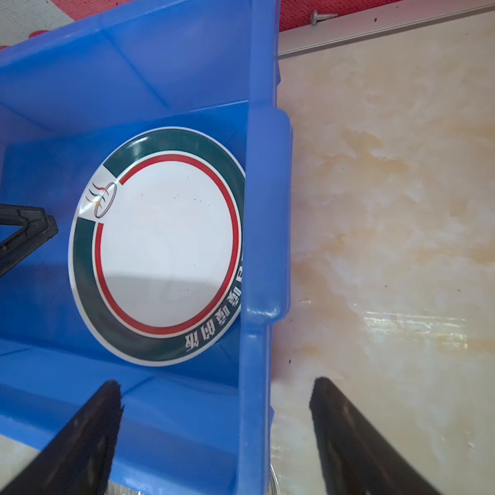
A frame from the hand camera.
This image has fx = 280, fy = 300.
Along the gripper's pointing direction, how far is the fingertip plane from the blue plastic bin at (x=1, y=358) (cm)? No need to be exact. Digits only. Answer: 12
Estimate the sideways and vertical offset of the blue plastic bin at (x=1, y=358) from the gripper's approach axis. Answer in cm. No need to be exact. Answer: left 19, down 12
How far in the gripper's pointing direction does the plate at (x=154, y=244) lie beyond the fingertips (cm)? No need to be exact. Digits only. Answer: 15
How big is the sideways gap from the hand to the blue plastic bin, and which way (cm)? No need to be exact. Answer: left 19
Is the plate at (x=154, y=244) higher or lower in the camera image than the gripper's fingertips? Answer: higher
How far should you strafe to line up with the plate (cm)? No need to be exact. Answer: left 5
